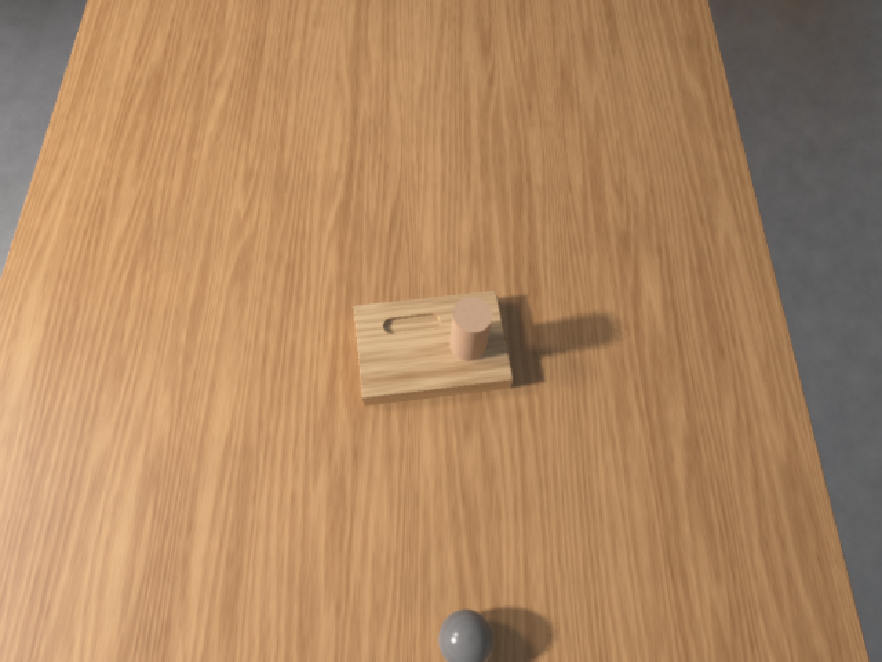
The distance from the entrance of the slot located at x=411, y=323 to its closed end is 0.5 cm.
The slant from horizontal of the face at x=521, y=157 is 0°.
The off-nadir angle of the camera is 25°.
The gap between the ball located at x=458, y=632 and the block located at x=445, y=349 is 17.0 cm.
